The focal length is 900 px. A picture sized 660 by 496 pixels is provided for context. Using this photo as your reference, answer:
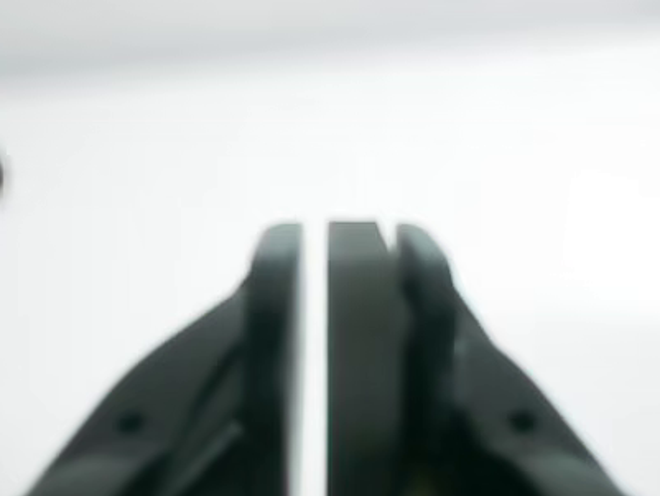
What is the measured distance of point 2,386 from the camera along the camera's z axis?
46.8cm

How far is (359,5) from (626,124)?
18.2 centimetres

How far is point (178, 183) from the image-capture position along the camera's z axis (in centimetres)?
54.8

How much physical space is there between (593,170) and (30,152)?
0.35m

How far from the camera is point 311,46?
1.973 feet

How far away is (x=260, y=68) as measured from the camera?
609mm

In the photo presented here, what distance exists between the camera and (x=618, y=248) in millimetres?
489

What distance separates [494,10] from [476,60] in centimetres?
3.2

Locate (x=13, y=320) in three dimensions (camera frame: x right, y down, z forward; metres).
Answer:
(-0.176, 0.041, 0.498)

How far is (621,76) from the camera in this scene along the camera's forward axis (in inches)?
22.96

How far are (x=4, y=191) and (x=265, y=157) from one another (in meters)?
0.16

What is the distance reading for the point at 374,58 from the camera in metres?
0.61

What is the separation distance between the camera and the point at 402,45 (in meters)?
0.61

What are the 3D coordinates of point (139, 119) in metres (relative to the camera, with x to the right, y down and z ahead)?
(-0.123, -0.081, 0.588)

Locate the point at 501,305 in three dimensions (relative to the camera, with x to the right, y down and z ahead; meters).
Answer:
(0.090, 0.031, 0.470)

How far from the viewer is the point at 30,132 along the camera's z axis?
0.58 meters

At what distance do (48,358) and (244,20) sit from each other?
24.7cm
